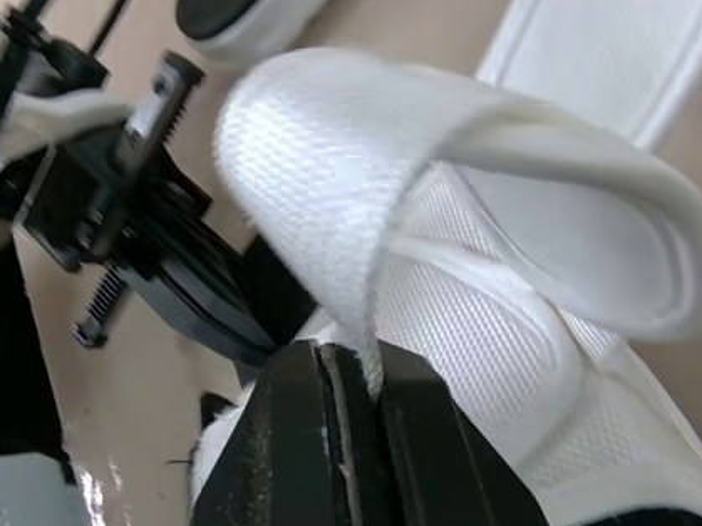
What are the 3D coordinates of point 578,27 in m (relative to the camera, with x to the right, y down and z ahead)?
(0.045, -0.047, 0.139)

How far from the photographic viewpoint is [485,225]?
12.8cm

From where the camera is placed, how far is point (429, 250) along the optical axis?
14.9cm

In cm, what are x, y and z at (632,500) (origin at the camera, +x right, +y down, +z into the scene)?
(4.5, 3.8, 10.9)

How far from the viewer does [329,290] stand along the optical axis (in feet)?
0.247

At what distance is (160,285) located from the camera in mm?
210

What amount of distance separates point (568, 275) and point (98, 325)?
18.9cm

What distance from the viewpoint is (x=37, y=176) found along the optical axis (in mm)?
205

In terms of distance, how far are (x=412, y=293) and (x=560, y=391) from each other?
0.127 feet

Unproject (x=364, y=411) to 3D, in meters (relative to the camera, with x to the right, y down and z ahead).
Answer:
(0.001, 0.016, 0.070)

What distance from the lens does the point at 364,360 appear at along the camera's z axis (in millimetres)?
75

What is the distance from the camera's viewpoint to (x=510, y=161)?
7.4 cm

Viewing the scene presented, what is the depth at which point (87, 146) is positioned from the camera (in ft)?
0.693

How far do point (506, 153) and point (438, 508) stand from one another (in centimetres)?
3.7

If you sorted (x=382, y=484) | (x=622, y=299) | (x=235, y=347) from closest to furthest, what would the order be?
1. (x=382, y=484)
2. (x=622, y=299)
3. (x=235, y=347)

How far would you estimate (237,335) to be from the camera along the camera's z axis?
0.203 metres

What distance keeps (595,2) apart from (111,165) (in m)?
0.148

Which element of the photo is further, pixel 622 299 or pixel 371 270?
pixel 622 299

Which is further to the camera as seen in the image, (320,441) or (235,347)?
(235,347)

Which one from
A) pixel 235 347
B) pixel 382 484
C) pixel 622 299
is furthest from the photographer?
pixel 235 347

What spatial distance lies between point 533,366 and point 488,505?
6.1 centimetres

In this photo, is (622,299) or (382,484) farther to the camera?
(622,299)
